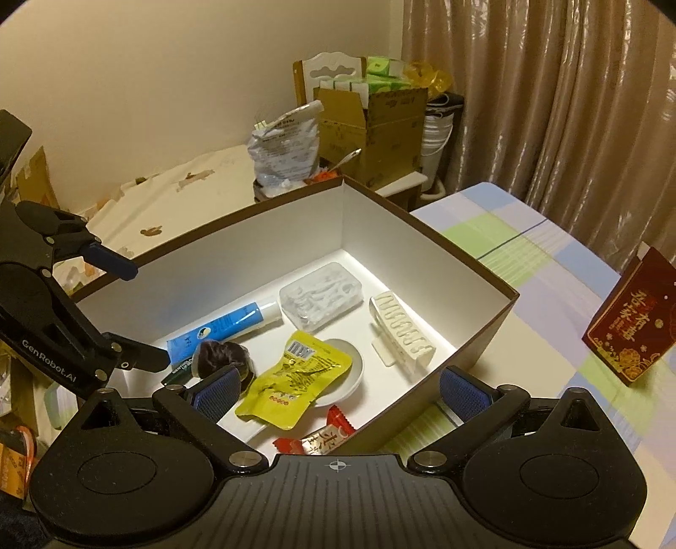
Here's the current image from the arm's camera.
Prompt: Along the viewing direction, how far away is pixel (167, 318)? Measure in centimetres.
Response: Roughly 31.9 centimetres

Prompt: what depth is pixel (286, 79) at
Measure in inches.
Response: Roughly 52.2 inches

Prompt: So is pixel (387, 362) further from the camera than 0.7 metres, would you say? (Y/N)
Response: N

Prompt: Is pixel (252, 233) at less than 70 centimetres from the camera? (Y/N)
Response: Y

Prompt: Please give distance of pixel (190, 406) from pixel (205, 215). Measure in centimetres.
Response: Roughly 106.7 centimetres

